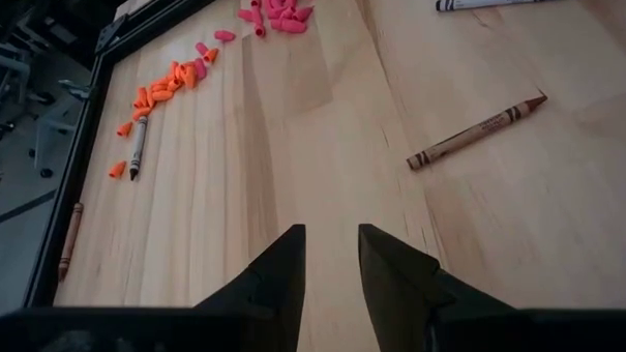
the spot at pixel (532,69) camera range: 9 inches
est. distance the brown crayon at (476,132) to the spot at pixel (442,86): 2 inches
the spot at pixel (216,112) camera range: 14 inches
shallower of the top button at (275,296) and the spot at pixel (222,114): Not in view
